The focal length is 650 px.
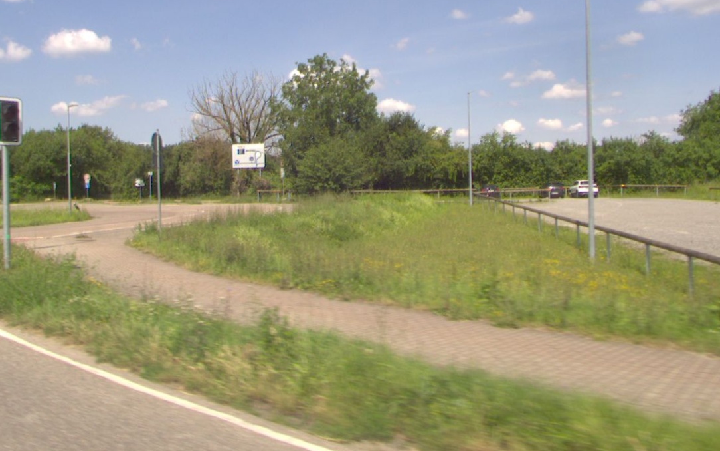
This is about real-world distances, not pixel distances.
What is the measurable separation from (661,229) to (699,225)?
2370mm

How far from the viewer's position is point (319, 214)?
2561 centimetres

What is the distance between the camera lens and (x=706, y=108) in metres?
69.6

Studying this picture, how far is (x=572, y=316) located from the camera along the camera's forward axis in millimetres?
8100

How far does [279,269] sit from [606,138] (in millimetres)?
59794

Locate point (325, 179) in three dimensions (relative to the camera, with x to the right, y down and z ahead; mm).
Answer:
(-2323, -2896, 42615)

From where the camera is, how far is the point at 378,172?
218 feet

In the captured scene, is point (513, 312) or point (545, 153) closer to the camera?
point (513, 312)

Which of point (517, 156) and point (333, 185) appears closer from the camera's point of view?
point (333, 185)

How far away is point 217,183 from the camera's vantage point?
251 feet

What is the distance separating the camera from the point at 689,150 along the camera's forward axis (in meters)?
64.4

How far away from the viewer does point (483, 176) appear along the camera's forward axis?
65978 millimetres

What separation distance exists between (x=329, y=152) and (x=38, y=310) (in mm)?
35522

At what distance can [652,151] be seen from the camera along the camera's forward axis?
6549cm

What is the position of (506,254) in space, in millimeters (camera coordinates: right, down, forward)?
(4665, 865, 21625)

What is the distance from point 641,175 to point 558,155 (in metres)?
7.55

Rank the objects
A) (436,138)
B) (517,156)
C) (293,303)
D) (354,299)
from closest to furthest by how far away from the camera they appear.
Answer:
(293,303) → (354,299) → (517,156) → (436,138)

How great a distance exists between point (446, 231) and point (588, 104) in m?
10.7

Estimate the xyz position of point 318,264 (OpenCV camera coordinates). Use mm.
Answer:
(-691, 602, 10666)

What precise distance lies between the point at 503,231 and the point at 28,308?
2337 centimetres

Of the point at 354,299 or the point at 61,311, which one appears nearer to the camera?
the point at 61,311

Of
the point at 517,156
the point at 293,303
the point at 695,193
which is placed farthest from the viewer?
the point at 517,156

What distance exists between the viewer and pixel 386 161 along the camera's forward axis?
220ft
